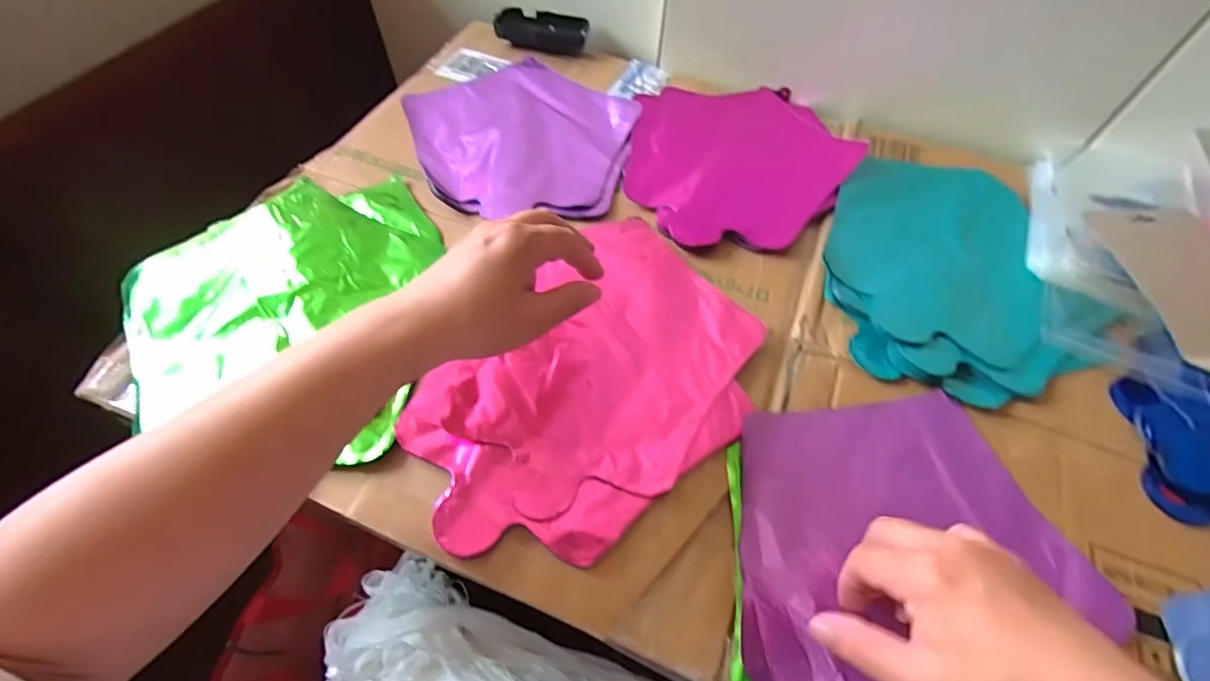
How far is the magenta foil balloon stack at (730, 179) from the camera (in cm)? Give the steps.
Edges: (631, 145), (868, 154)
Real size ≈ 22.8 cm
Size in the image = √((868 − 631)² + (154 − 145)²) = 237 px
Focal length ≈ 540 px
Depth = focal length × real size ÷ size in the image = 540 × 22.8 ÷ 237 = 51.9 cm
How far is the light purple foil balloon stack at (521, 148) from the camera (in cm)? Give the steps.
Edges: (401, 106), (640, 106)
Real size ≈ 24.0 cm
Size in the image = 640 − 401 = 239 px
Depth = focal length × real size ÷ size in the image = 540 × 24.0 ÷ 239 = 54.2 cm
